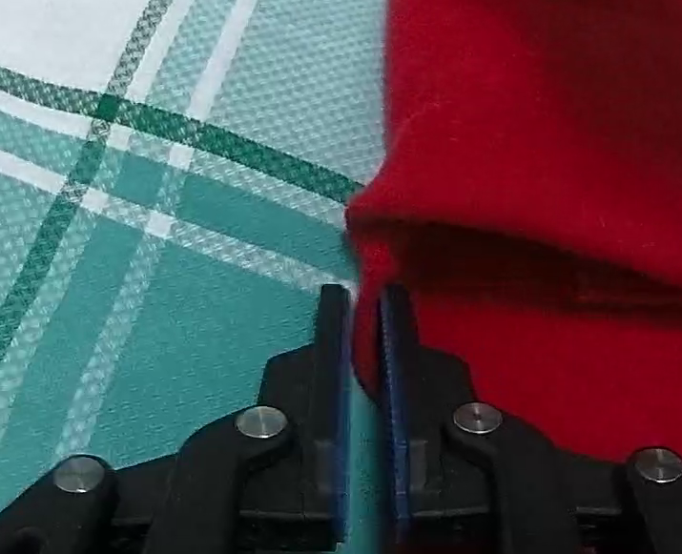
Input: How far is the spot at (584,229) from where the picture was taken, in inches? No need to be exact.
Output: About 4 in.
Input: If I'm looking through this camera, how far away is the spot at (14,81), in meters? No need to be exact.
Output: About 0.12 m.
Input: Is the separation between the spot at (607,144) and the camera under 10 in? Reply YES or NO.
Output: YES.
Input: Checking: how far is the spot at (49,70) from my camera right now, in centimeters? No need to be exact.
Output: About 12 cm.
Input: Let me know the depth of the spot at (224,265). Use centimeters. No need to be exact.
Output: About 11 cm.
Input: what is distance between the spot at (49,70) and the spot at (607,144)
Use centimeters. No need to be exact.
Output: About 13 cm.
